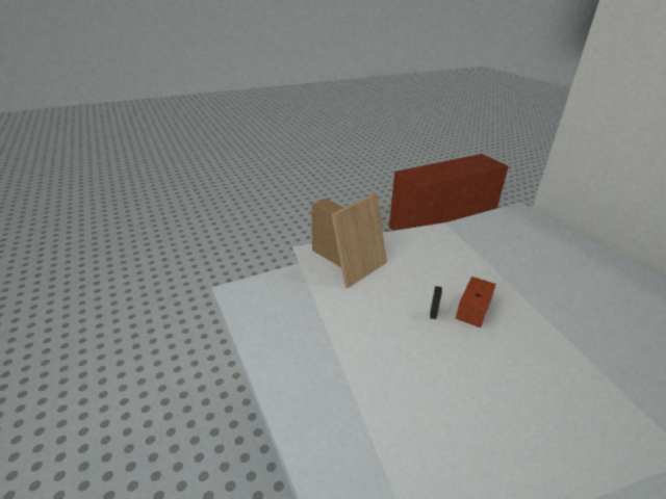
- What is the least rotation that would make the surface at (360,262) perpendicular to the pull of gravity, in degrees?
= 74
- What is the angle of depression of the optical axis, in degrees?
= 34
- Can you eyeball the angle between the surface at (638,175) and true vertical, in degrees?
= 0
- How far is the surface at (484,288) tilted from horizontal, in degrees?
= 1
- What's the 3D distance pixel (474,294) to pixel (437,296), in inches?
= 3.0
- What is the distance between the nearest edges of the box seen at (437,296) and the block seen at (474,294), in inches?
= 1.3
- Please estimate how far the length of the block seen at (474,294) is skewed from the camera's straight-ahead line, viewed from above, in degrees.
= 29
